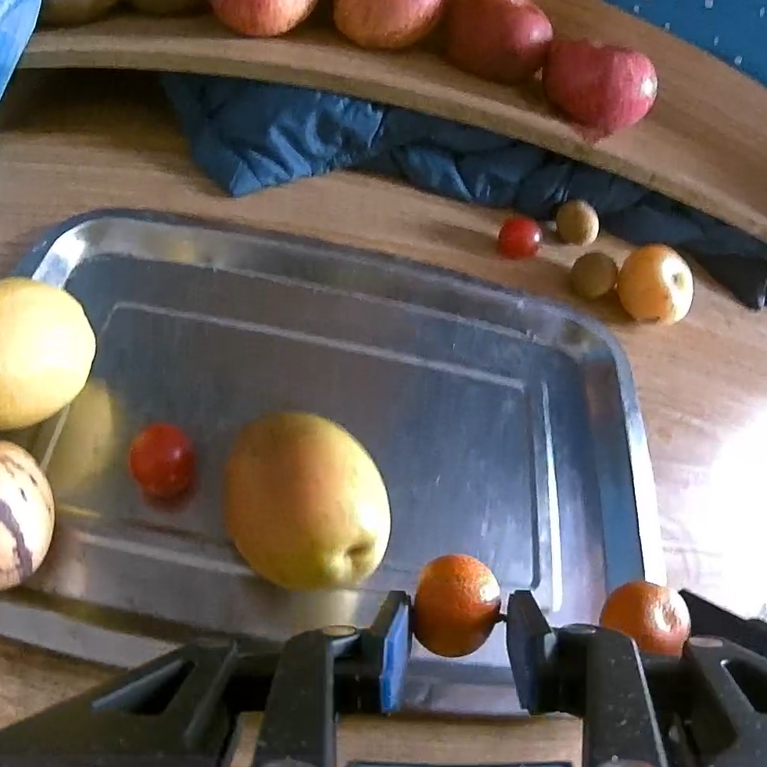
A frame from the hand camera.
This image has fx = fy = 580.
Input: Horizontal direction for moving the lemon to the yellow pear? (left/right)
Output: Right
Input: Would a person carrying the yellow pear over to the cherry tomato at (163, 461) have to move it toward the right or the left side of the photo?
Output: Left
Input: The steel tray at (329, 299) is the goal; which way does the yellow pear move relative to the camera: farther or closer?
Output: Farther
Input: Which way must the yellow-orange apple move to reach the lemon, left or right?
Output: Left
Input: Is the yellow pear too broad to fit between fingers with a 9 cm opening?
Output: No
Input: Is the steel tray at (329, 299) to the left or right of the yellow-orange apple in the image?
Output: Left
Input: Depth relative to the camera, the yellow-orange apple vs the cherry tomato at (163, 461): closer or farther?
Output: Farther
